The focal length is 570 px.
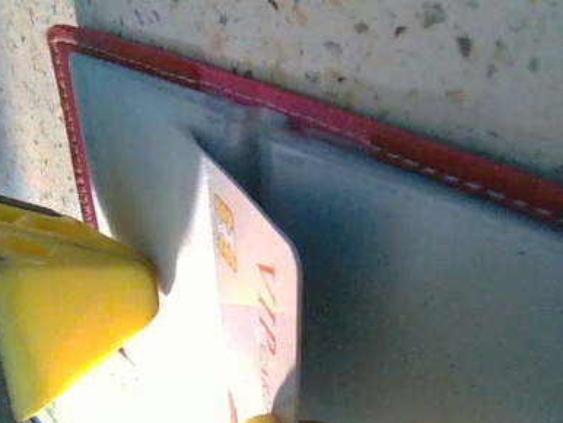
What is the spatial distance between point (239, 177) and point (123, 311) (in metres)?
0.05

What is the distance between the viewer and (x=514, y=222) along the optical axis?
68 millimetres

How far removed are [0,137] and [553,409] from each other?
0.728ft

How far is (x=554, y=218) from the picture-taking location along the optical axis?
65mm

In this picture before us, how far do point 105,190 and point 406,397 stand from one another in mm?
98

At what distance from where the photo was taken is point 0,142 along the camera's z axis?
23.1 centimetres

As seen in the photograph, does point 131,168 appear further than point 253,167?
Yes

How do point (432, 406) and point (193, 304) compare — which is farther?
point (193, 304)

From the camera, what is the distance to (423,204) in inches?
3.03

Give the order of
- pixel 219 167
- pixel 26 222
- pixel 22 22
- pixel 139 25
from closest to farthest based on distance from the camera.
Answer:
pixel 219 167 < pixel 139 25 < pixel 26 222 < pixel 22 22

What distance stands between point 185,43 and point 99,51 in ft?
0.12

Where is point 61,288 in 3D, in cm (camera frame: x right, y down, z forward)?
(-4.6, 1.6, 11.9)

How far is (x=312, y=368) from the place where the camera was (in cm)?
11.0

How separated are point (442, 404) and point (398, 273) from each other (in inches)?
0.88

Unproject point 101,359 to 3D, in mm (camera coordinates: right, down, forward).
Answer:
(-41, 34, 129)

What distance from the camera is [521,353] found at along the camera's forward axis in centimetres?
7.3

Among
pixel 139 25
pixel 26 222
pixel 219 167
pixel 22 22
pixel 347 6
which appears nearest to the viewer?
pixel 347 6

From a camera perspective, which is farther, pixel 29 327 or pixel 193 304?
pixel 193 304

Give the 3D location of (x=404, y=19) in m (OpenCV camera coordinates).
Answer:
(0.016, -0.024, 0.073)

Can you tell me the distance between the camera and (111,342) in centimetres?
13.0

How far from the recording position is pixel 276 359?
0.09 metres

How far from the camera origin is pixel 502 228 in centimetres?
6.9
